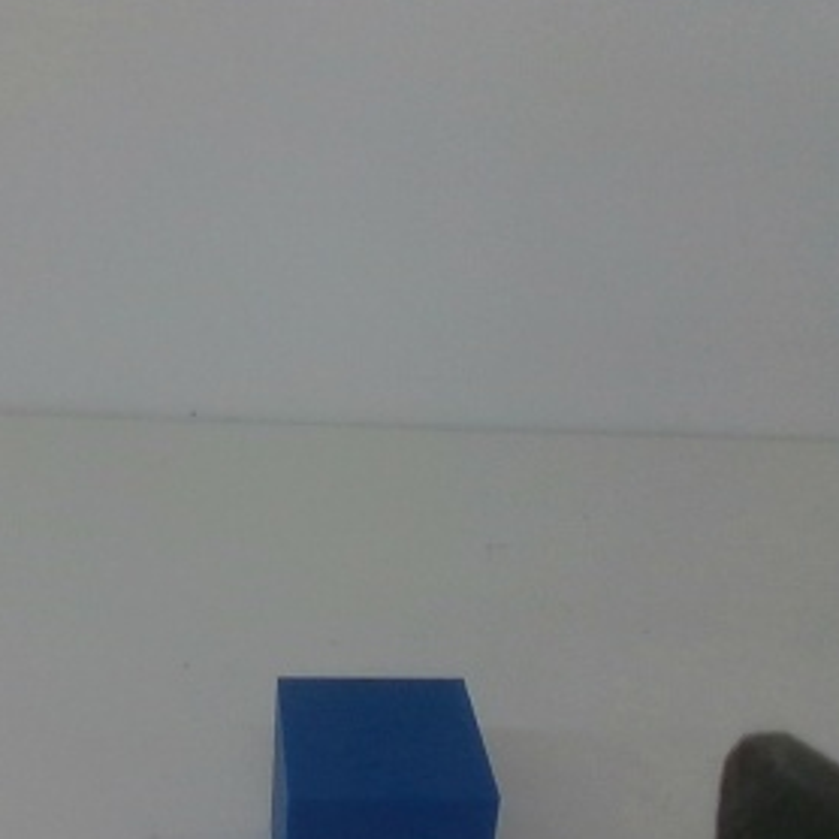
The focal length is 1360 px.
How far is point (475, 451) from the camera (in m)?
0.633
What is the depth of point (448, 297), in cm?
61.8
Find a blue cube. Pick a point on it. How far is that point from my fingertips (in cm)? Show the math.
Where the fingertips would meet: at (326, 837), depth ≈ 11.9 cm
Blue cube: at (381, 813), depth ≈ 32.0 cm
Ahead = object depth − fingertip depth = 32.0 − 11.9 = 20.1 cm
Right of the fingertips ≈ 1.9 cm
Down from the fingertips ≈ 4.3 cm
Distance = √(ahead² + right² + down²) = √(20.1² + 1.9² + 4.3²) = 20.6 cm
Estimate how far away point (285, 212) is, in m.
0.603
